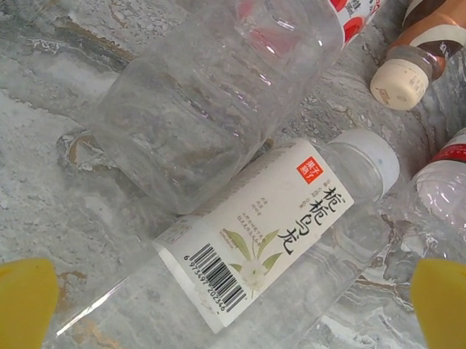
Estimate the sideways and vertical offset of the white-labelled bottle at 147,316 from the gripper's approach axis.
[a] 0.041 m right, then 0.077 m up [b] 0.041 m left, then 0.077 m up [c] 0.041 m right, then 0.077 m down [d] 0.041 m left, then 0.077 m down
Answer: d
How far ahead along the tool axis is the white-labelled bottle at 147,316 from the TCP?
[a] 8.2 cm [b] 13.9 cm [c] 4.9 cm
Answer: c
